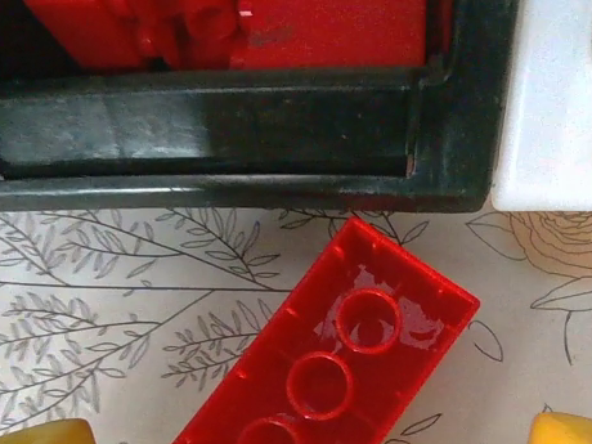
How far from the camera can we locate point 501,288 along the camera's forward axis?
0.118m

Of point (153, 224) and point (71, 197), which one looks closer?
point (71, 197)

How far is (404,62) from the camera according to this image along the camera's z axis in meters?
0.104

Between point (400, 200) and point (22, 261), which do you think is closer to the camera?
point (400, 200)

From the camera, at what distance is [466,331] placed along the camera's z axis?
11.6cm

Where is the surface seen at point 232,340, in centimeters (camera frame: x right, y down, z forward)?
(-1.6, 3.0, 12.5)

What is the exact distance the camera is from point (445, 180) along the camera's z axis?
9.3cm

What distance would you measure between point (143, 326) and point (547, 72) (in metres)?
0.107

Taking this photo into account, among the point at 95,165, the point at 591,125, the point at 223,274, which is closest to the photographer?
the point at 591,125

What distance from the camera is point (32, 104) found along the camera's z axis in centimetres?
10.4

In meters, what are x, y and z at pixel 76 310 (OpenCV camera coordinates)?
(-0.059, 0.024, 0.135)

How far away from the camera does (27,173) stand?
0.111m

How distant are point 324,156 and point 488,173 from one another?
0.100 ft

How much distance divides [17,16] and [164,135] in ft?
0.184

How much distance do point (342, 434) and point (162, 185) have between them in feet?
0.202

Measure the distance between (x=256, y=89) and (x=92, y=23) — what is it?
0.057 meters

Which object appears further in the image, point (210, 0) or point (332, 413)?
point (210, 0)

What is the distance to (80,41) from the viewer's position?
13.0 cm

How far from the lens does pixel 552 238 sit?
120mm

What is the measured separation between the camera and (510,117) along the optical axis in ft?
0.284

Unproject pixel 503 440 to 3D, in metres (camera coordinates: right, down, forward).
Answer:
(0.046, 0.048, 0.106)

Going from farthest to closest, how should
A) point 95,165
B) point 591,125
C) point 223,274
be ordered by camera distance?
1. point 223,274
2. point 95,165
3. point 591,125

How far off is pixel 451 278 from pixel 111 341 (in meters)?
0.088
